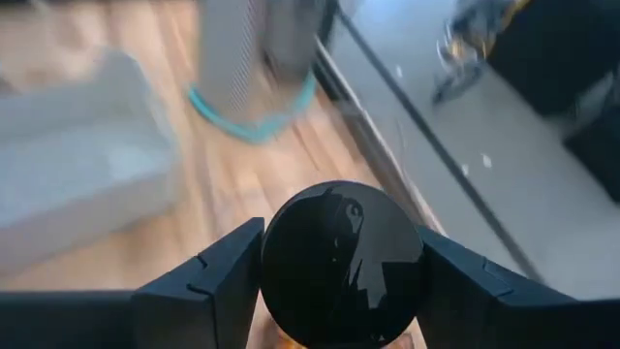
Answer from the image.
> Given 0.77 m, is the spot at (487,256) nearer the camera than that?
No
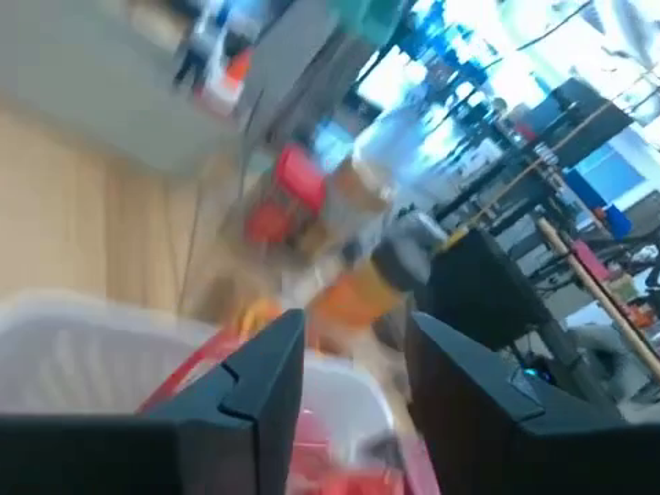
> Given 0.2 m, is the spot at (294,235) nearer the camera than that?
No
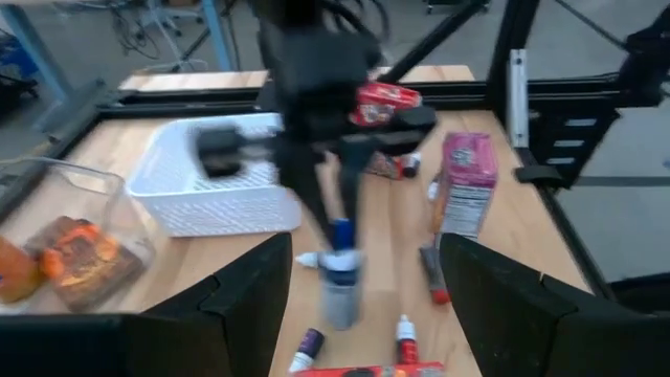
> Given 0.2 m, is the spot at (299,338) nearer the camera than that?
No
